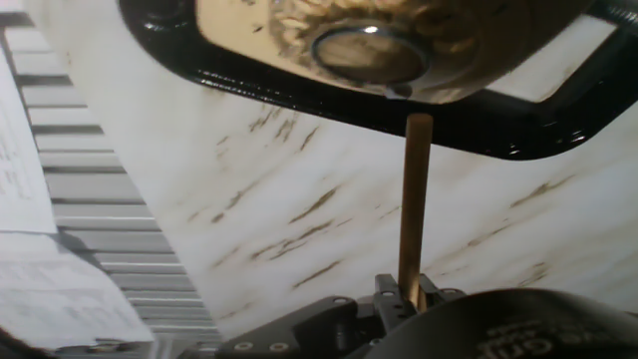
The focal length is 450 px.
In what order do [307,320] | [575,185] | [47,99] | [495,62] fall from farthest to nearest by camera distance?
[575,185] > [47,99] > [495,62] > [307,320]

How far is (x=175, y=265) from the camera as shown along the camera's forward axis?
0.495m

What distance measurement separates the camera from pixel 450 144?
0.315 meters

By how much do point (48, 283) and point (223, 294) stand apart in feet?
0.689

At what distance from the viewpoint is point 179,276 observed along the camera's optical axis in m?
0.517

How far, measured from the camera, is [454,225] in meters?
0.415

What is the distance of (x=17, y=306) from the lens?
604 millimetres

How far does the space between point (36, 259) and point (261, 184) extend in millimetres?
301

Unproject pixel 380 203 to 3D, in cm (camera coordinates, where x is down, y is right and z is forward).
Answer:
(2.0, 4.8, 39.1)

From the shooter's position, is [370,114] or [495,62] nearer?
[495,62]

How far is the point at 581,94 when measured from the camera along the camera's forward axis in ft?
0.915

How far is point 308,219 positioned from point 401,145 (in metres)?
0.126

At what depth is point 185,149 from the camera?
1.127ft

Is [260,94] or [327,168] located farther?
[327,168]

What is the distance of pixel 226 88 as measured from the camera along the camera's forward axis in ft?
0.918

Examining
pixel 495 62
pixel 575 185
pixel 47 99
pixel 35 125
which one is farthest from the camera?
pixel 575 185

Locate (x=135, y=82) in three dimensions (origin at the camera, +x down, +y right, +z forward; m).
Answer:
(-0.064, -0.123, 0.293)

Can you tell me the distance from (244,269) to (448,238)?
0.723 feet

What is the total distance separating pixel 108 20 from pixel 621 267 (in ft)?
1.672

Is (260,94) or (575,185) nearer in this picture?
(260,94)

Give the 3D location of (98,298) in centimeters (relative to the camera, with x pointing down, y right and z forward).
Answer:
(14.8, -28.6, 57.0)

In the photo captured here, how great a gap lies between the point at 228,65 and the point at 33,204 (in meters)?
0.271

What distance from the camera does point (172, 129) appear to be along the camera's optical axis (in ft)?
1.073
